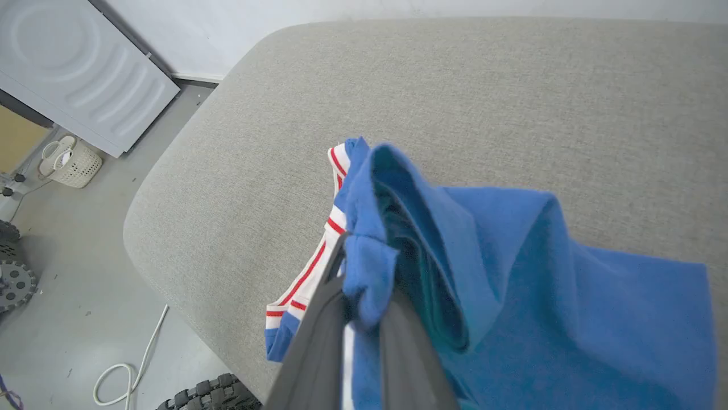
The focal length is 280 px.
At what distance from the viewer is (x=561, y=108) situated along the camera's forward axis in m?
0.234

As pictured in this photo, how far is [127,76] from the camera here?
4.388 feet

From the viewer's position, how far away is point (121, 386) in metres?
0.791

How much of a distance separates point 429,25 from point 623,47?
0.219 m

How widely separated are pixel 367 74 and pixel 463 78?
12.3 cm

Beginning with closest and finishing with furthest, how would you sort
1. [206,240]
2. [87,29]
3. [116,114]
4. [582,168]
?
[582,168], [206,240], [87,29], [116,114]

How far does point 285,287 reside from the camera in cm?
26.2

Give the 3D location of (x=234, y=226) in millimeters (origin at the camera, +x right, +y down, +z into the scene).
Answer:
(-145, 26, 317)

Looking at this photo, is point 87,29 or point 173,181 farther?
point 87,29

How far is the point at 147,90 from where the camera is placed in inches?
56.33

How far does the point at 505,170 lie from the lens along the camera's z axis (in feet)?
0.732

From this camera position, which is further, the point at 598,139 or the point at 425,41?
the point at 425,41

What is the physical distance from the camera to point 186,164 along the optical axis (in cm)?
42.0

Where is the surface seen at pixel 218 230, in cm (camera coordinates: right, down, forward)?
(-16.7, 3.2, 32.7)

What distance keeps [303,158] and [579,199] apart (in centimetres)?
25.3

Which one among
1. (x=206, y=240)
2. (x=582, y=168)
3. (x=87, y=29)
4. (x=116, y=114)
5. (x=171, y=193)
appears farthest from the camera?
(x=116, y=114)

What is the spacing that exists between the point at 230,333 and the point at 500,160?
0.293 m

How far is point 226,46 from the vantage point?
996 mm

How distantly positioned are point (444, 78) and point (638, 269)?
0.778 ft

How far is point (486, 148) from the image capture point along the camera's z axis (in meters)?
0.239

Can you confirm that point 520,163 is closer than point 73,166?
Yes

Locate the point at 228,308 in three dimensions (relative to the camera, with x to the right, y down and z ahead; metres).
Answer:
(-0.135, 0.106, 0.283)

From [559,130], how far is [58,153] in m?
2.236
